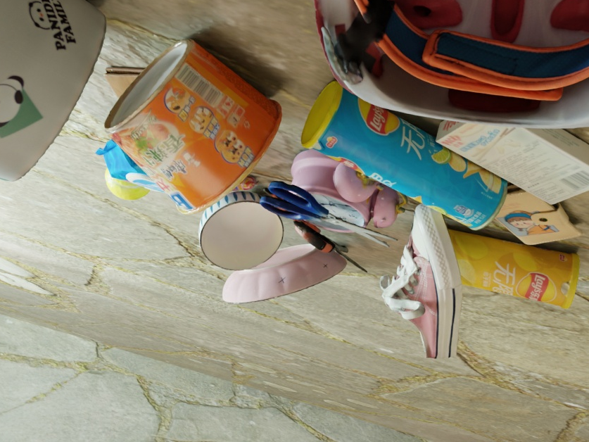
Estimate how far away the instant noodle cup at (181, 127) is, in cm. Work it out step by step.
Opposite edges: (142, 71), (247, 176)
Real size across the line of sight ≈ 14.7 cm
Apparent size = √((247 − 142)² + (176 − 71)²) = 148 px
Focal length ≈ 650 px
Depth = focal length × real size ÷ apparent size = 650 × 14.7 ÷ 148 = 64.6 cm
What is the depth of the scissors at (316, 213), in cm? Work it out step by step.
Opposite edges: (262, 195), (395, 239)
Real size across the line of sight ≈ 16.2 cm
Apparent size = √((395 − 262)² + (239 − 195)²) = 140 px
Depth = focal length × real size ÷ apparent size = 650 × 16.2 ÷ 140 = 75.2 cm
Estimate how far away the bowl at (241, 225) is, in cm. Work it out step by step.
Opposite edges: (198, 230), (283, 230)
Real size across the line of sight ≈ 11.9 cm
Apparent size = 283 − 198 = 85 px
Depth = focal length × real size ÷ apparent size = 650 × 11.9 ÷ 85 = 91.0 cm
